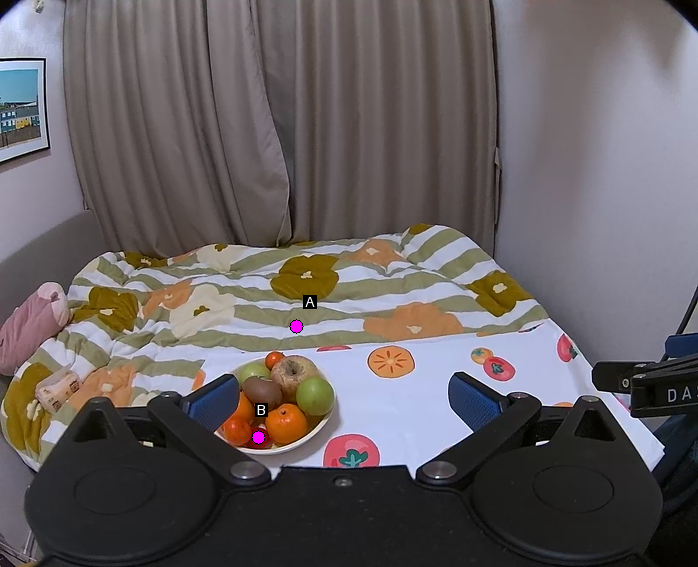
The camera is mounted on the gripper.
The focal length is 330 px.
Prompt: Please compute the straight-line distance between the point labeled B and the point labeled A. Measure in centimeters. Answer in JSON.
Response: {"value_cm": 59.8}

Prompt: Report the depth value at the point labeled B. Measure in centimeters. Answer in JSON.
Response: {"value_cm": 40.1}

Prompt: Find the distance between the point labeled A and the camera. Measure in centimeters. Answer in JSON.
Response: {"value_cm": 98.8}

